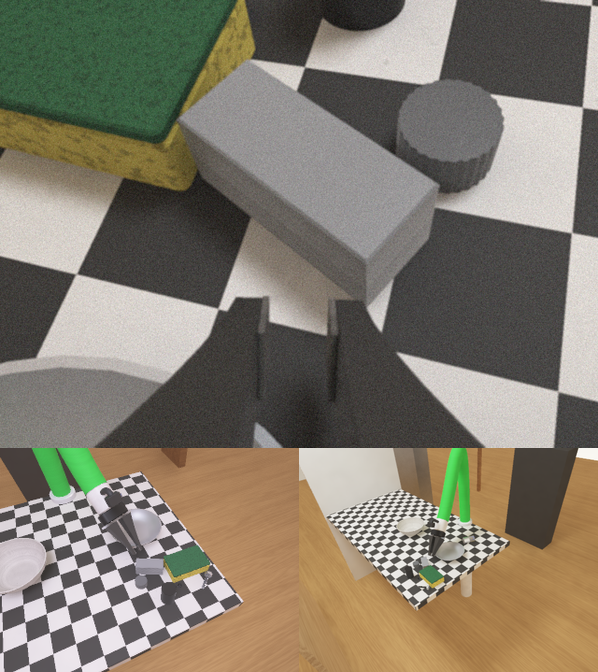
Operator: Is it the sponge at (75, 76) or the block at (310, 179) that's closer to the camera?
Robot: block
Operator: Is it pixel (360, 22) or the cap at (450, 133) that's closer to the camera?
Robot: cap at (450, 133)
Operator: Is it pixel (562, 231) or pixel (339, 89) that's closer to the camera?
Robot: pixel (562, 231)
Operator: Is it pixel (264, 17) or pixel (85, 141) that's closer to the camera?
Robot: pixel (85, 141)
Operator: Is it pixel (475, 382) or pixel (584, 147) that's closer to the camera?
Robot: pixel (475, 382)
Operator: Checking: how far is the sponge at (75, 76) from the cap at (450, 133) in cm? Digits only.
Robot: 11.6
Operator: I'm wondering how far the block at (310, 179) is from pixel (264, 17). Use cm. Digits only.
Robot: 10.5
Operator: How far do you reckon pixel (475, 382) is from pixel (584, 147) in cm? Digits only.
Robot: 8.7
